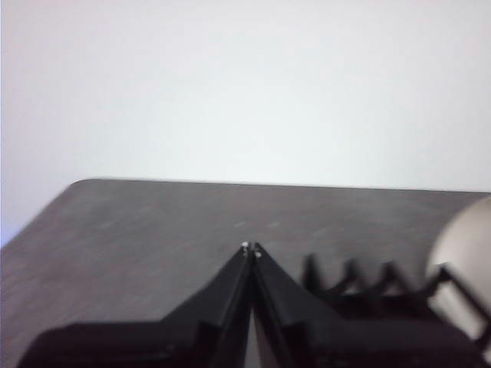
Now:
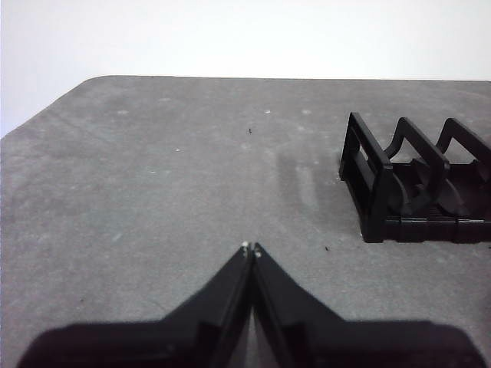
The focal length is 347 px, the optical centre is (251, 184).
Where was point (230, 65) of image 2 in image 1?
[207, 170]
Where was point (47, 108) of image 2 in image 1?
[36, 219]
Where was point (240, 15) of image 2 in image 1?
[217, 131]
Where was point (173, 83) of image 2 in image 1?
[154, 188]
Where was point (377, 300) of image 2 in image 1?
out of view
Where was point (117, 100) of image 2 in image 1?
[102, 209]
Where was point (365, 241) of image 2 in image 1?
out of view
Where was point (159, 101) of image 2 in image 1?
[141, 210]
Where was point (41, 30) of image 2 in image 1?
[34, 139]
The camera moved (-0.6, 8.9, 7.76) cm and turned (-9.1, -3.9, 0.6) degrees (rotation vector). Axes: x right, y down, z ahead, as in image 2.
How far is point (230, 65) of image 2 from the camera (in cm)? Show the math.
In image 1: (207, 170)
Lens distortion: small
With the camera's turn undone = (207, 170) rotated by (9.1, 3.9, -0.6) degrees = (230, 115)
Shift in y = 115 - 65 = 50 px
Pixels from centre = 115 - 184 = -69 px
Depth = (focal length * move down - pixels from centre * move ahead) / shift = (347 * 8.9 - (-69) * 7.76) / 50 = (3088.3 - (-535.44)) / 50 = 3623.74 / 50 = 72.5 cm
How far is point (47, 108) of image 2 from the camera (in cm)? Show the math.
In image 1: (36, 219)
Lens distortion: small
With the camera's turn undone = (36, 219) rotated by (9.1, 3.9, -0.6) degrees = (68, 165)
Shift in y = 165 - 108 = 57 px
Pixels from centre = 165 - 184 = -19 px
Depth = (focal length * move down - pixels from centre * move ahead) / shift = (347 * 8.9 - (-19) * 7.76) / 57 = (3088.3 - (-147.44)) / 57 = 3235.74 / 57 = 56.8 cm
